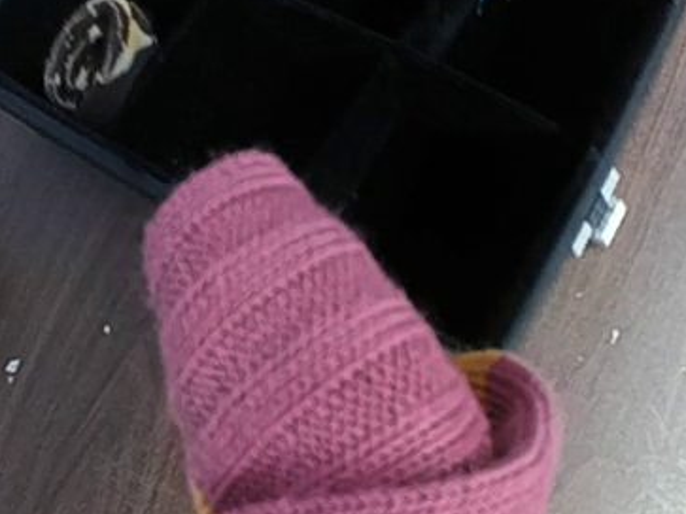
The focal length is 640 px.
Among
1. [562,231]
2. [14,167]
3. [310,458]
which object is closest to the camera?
[310,458]

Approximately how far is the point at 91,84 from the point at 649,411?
254mm

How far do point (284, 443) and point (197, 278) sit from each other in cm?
2.2

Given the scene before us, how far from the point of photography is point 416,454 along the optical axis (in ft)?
0.206

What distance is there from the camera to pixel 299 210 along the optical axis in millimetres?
77

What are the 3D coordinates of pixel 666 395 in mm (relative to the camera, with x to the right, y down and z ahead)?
(136, 58, 240)

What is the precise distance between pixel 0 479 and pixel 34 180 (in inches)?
5.73

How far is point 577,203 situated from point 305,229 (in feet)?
0.429

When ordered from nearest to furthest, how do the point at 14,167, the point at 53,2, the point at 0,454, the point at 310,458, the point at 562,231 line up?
the point at 310,458, the point at 562,231, the point at 53,2, the point at 0,454, the point at 14,167

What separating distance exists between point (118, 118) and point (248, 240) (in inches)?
6.26

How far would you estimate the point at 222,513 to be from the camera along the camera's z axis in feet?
0.222

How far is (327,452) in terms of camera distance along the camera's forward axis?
0.063 m

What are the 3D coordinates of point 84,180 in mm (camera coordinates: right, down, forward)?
(-122, -37, 283)

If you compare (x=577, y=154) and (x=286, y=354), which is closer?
(x=286, y=354)

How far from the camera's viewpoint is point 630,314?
247mm

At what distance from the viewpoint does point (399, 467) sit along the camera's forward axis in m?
0.062

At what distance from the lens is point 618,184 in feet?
0.844

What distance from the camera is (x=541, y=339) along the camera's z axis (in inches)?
9.84

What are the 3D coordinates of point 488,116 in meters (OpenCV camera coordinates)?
(0.050, -0.049, 0.212)

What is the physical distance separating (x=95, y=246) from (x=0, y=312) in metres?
0.061

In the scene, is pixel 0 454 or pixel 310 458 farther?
pixel 0 454

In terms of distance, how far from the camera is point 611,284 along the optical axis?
0.250 m

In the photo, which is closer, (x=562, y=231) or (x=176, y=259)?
(x=176, y=259)
